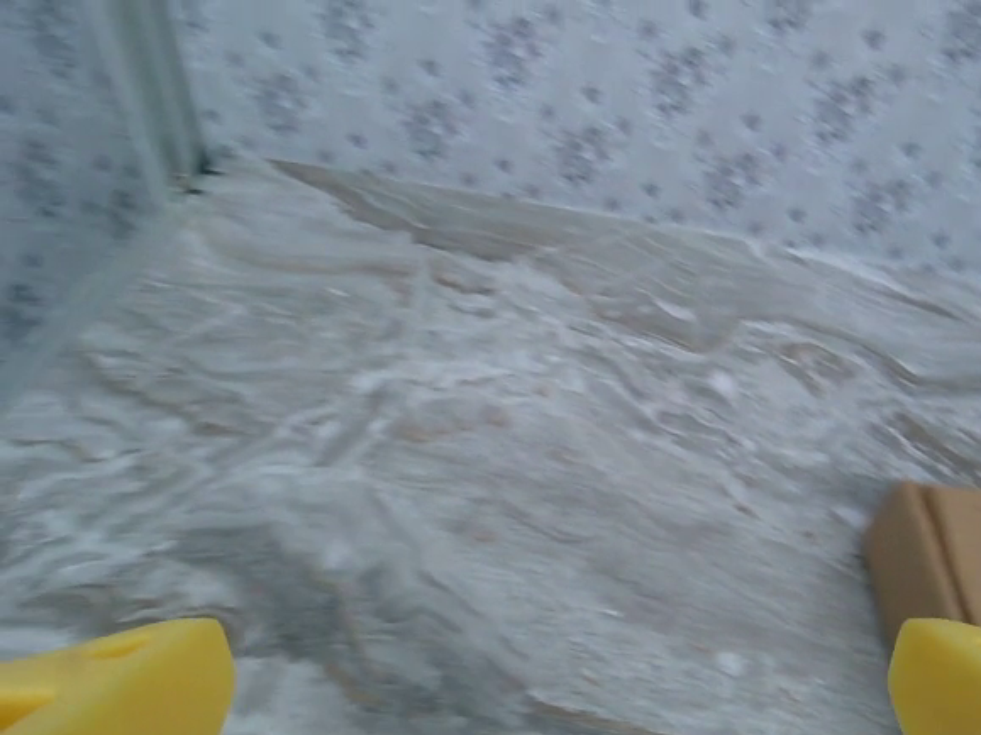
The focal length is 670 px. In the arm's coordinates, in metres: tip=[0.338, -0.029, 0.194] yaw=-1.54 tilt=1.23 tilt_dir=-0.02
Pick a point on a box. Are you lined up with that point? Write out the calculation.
Box: pixel (958, 554)
Going straight down, the gripper lands: below the image
Offset right in the image ≈ 0.180 m
Offset up in the image ≈ 0.106 m
Image right, in the arm's axes = (cos(yaw), sin(yaw)) = (cos(-1.54), sin(-1.54)) = (0.031, -1.000)
Image up, in the arm's axes = (-sin(yaw), cos(yaw)) = (1.000, 0.031)
Move = offset right * image right + offset up * image up = 0.180 * (0.031, -1.000) + 0.106 * (1.000, 0.031) = (0.112, -0.177) m
Target = tip + move = (0.338, -0.029) + (0.112, -0.177) = (0.450, -0.206) m
Length of the move = sqrt(0.112^2 + (-0.177)^2) = 0.209 m
Lined up (within 0.02 m)? 0.209 >= 0.02, so no
